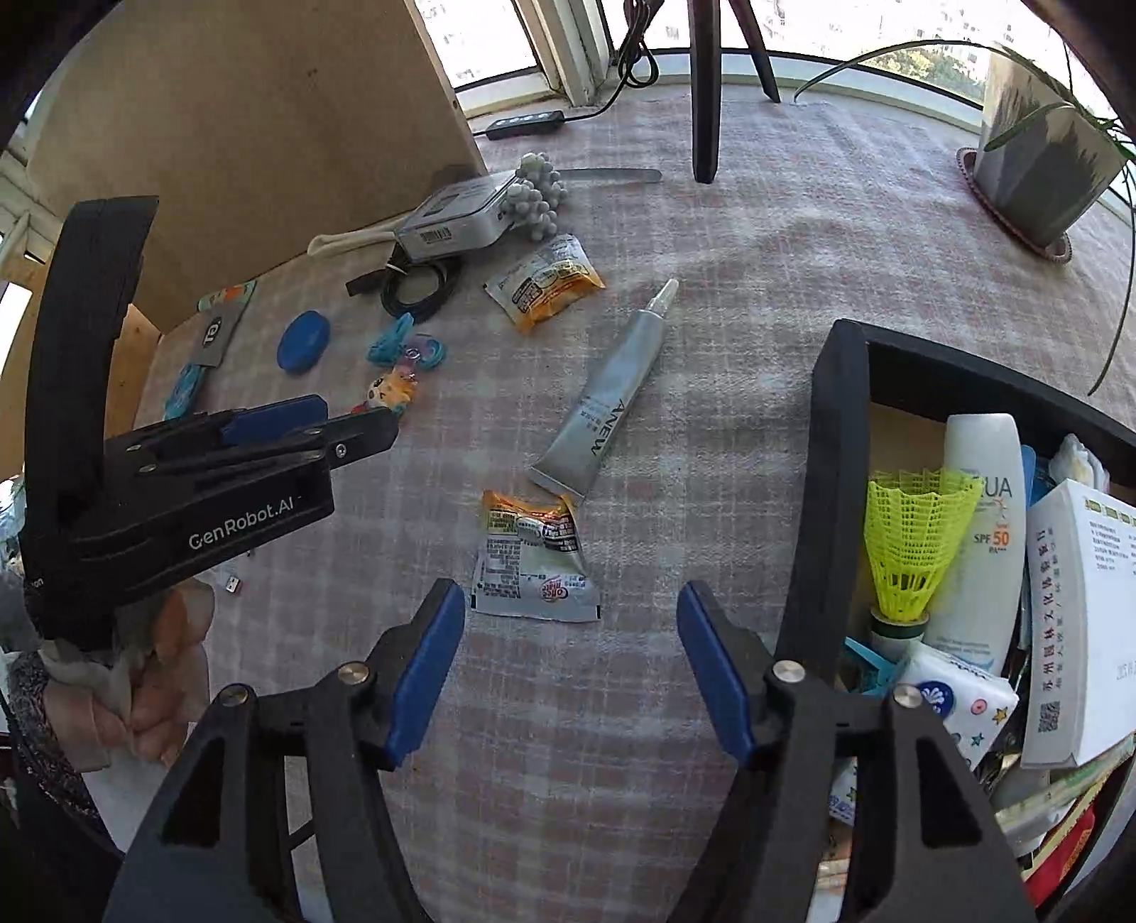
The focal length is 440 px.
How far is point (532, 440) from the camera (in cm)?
21.5
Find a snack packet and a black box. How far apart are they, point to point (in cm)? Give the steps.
Snack packet: at (534, 558), depth ≈ 19.1 cm
Black box: at (838, 427), depth ≈ 13.8 cm
Offset across the image ≈ 12.6 cm
Depth offset = 19.1 − 13.8 = 5.3 cm
Straight-line distance = √(offset across the image² + depth offset²) = √(12.6² + 5.3²) = 13.7 cm
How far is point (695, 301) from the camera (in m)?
0.212
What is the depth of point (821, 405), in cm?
16.5
